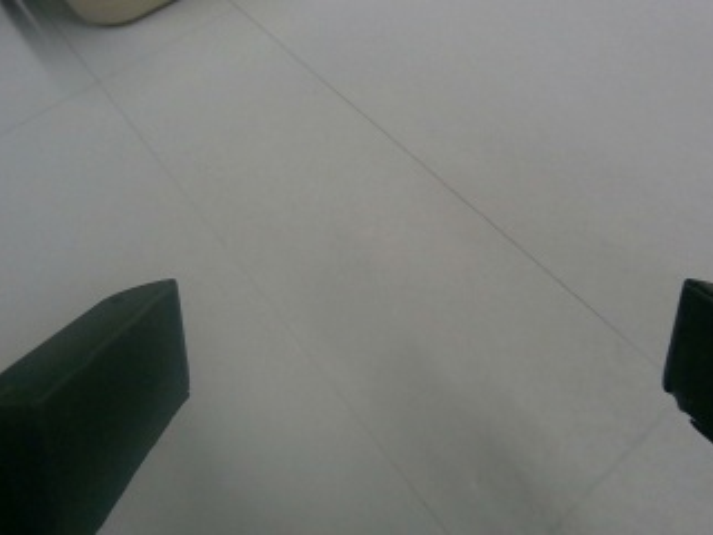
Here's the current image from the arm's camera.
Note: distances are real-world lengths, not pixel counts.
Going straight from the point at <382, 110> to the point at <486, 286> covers 10.8 cm.
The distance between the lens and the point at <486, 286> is 18.9 cm.
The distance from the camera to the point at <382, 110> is 24.2 cm.
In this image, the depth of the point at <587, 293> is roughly 18.3 cm.
